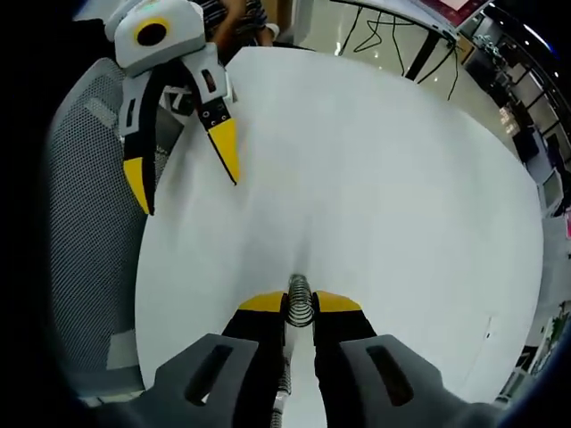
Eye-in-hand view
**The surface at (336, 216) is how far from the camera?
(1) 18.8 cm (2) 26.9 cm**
(1)

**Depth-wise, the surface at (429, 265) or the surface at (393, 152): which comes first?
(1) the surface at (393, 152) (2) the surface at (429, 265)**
(2)

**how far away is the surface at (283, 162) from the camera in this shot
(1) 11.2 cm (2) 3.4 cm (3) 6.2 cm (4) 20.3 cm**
(4)

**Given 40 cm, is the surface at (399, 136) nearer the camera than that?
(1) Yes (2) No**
(1)

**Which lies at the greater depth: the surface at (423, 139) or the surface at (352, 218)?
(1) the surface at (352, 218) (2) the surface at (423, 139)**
(2)

